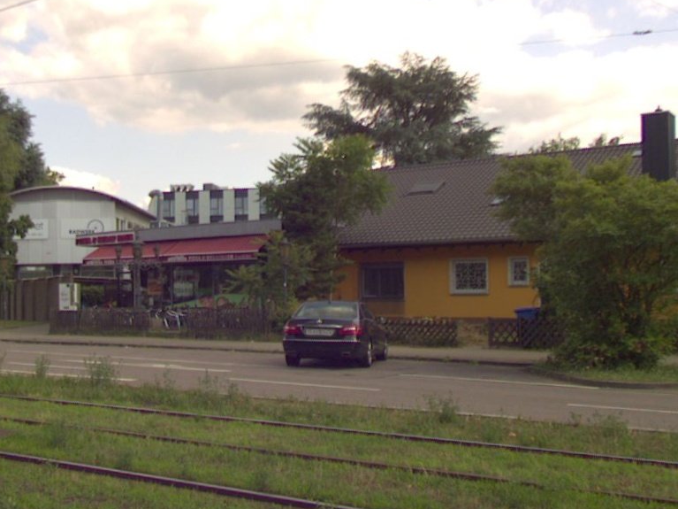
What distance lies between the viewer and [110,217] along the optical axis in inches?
2608

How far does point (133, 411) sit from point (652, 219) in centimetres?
1086

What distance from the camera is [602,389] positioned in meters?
15.8

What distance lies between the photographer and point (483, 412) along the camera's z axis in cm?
1189

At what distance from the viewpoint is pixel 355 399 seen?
13.1 meters

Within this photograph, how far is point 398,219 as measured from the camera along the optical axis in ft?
120

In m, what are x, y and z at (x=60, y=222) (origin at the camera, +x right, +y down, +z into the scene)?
(-21.49, -2.42, 65.76)

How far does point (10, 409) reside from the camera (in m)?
10.9

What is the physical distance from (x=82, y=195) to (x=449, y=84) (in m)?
28.3

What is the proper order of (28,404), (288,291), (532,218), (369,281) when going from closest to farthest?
(28,404) < (532,218) < (288,291) < (369,281)

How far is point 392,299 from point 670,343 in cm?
1640

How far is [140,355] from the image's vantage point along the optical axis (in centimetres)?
2400

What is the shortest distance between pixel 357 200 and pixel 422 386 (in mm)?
19014

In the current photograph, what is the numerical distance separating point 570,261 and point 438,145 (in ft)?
130

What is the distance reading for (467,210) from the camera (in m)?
35.8

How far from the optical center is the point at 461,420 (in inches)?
392

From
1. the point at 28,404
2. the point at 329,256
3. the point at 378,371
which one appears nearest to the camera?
the point at 28,404

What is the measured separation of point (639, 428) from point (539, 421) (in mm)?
1099

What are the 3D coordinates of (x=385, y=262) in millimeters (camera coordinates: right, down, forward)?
(1729, 308, 35145)

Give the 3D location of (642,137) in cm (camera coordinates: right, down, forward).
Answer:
(1061, -405, 3366)

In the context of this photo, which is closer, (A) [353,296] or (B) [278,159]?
(B) [278,159]

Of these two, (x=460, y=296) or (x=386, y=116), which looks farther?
(x=386, y=116)

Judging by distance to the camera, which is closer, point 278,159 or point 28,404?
point 28,404
